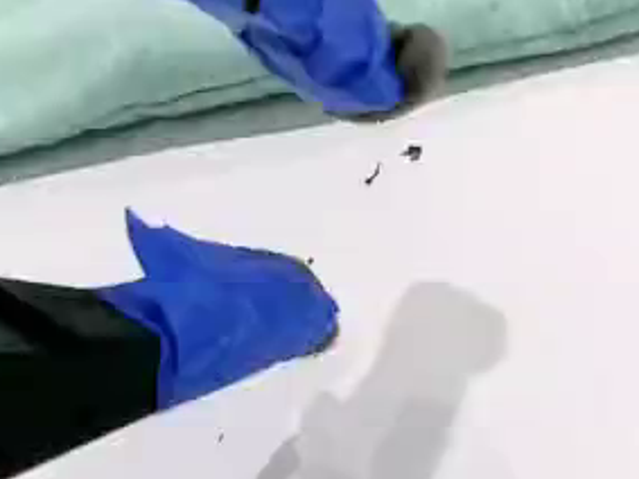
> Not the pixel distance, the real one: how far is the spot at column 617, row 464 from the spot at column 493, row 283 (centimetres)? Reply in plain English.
The estimated distance from the spot at column 493, row 283 to the spot at column 617, row 464 is 4.4 cm.
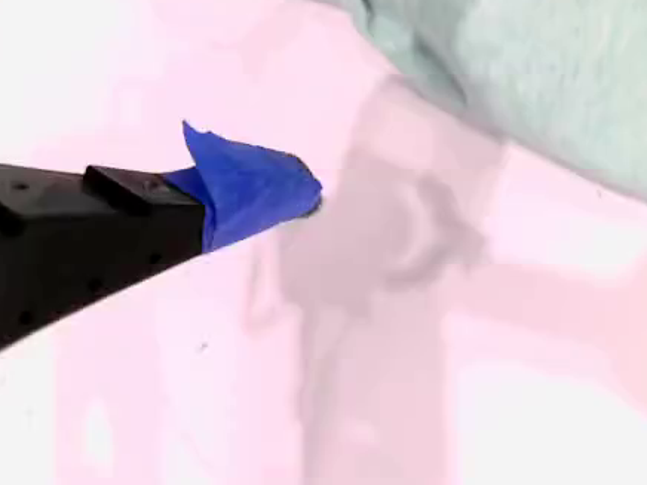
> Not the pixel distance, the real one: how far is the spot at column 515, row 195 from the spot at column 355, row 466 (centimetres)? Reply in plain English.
The estimated distance from the spot at column 355, row 466 to the spot at column 515, row 195 is 9.6 cm.
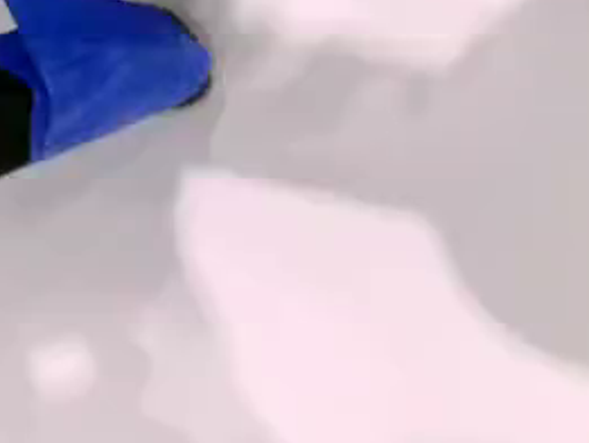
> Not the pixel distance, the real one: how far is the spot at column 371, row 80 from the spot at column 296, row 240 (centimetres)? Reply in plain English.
The estimated distance from the spot at column 296, row 240 to the spot at column 371, row 80 is 2.1 cm.
